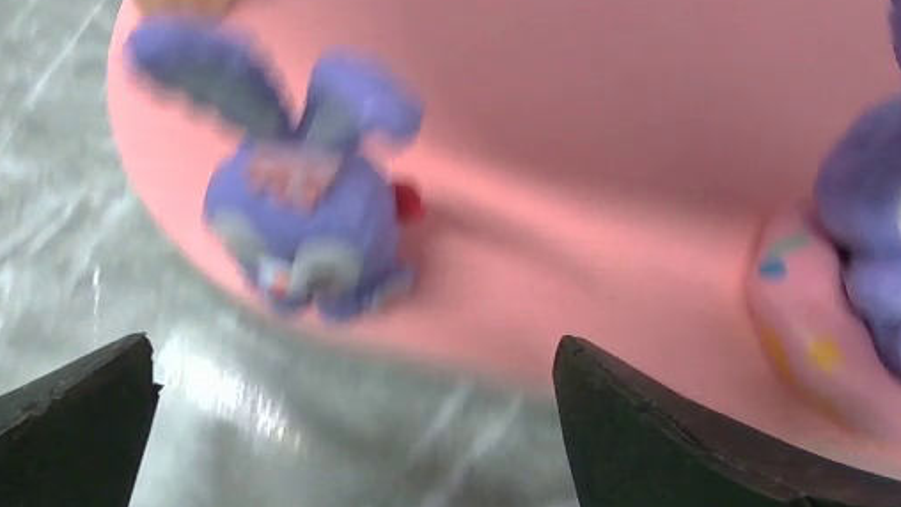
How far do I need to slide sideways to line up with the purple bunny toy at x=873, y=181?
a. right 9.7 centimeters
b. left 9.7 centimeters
a.
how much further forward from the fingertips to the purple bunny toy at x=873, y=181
1.3 centimeters
